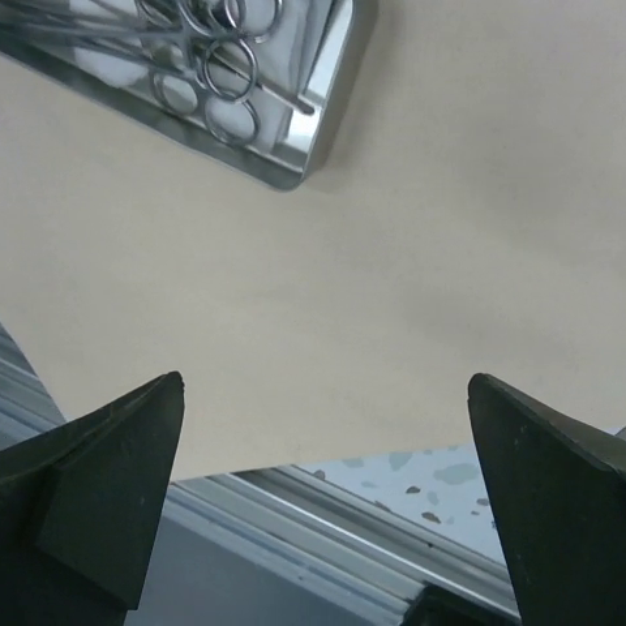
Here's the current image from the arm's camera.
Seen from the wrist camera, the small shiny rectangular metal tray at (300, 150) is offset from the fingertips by 1.2 cm left.
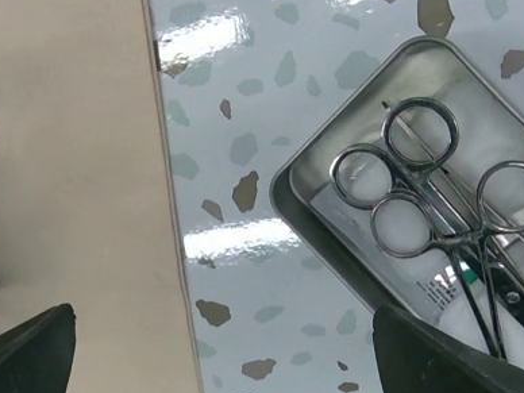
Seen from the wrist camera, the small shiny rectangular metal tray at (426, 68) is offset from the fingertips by 7.6 cm right.
